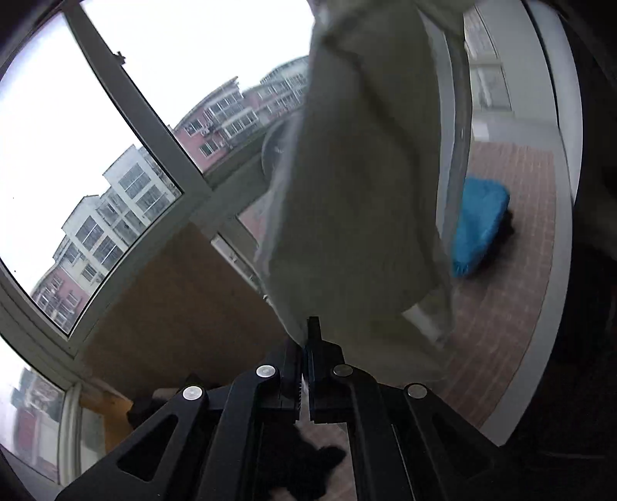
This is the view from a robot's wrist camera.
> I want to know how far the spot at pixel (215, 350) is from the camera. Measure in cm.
56.8
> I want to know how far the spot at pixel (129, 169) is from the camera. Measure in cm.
43.9
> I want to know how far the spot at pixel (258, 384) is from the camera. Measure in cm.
6.8
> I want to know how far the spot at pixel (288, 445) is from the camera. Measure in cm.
38.6
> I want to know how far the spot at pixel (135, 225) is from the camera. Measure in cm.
48.9
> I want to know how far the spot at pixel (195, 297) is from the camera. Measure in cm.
52.4
